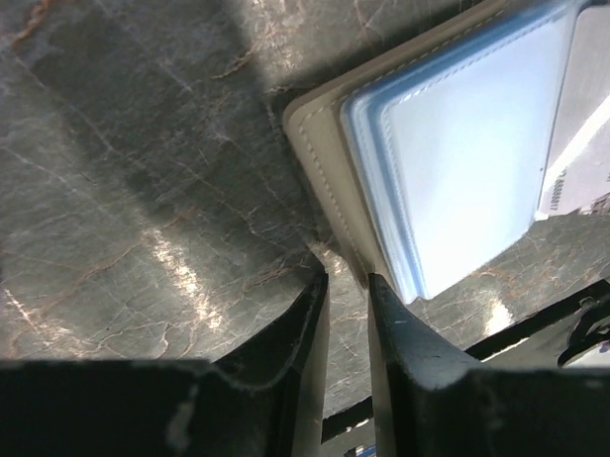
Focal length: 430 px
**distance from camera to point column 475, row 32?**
Roughly 0.095 meters from the viewpoint.

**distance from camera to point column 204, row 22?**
Roughly 0.082 meters from the viewpoint.

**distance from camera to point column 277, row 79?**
Roughly 0.094 meters from the viewpoint.

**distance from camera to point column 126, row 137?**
Roughly 0.092 meters from the viewpoint.

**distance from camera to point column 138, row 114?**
Roughly 0.090 meters from the viewpoint.

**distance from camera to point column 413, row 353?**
Roughly 0.078 meters from the viewpoint.

